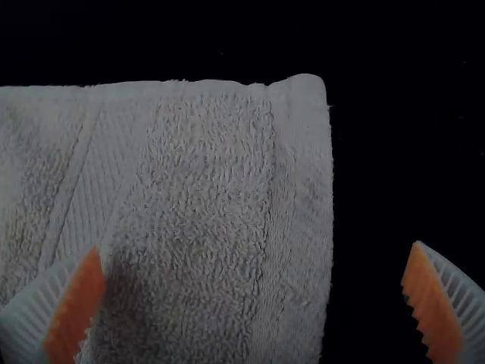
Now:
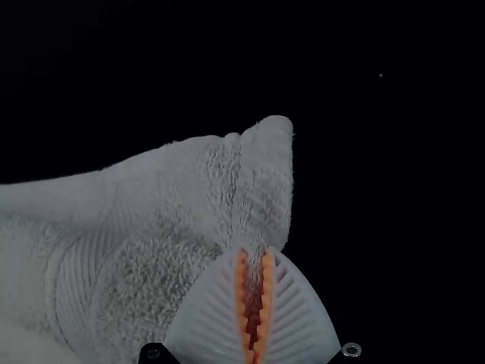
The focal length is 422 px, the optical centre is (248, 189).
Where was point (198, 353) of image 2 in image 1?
moved
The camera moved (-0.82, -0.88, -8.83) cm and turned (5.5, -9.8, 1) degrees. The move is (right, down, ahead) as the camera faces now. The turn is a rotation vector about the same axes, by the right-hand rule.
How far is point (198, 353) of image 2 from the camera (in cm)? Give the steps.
In image 1: it moved, so can't triangulate
Depth ≈ 9.2 cm
